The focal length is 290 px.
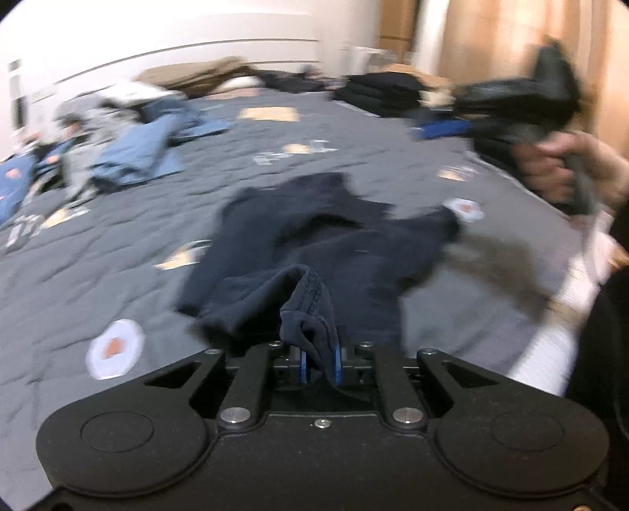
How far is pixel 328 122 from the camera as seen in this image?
2.785 ft

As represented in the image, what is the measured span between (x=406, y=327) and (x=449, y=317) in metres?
0.058

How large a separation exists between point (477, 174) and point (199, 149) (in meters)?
0.666

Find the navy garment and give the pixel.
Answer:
[326,235]

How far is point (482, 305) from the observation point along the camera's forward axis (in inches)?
12.47

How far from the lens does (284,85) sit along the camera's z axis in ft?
4.253

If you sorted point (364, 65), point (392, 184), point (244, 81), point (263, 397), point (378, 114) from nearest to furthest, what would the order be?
point (263, 397)
point (392, 184)
point (378, 114)
point (244, 81)
point (364, 65)

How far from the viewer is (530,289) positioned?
0.346 metres

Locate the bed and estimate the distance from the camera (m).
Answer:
(117, 244), 0.345 m

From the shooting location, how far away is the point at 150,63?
1.170 meters

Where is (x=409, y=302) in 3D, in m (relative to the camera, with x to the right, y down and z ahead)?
(0.093, 0.047, 0.310)

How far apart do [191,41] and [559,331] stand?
77.63 inches

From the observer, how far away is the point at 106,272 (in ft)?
0.999

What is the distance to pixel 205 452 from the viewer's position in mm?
48

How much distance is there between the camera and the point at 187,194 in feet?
1.484

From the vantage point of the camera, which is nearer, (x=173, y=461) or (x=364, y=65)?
(x=173, y=461)

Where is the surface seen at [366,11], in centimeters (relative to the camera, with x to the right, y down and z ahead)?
(32.3, -190.0, 163.5)

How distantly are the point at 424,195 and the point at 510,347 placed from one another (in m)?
0.325

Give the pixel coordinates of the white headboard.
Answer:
(197,50)

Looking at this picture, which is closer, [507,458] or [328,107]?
[507,458]
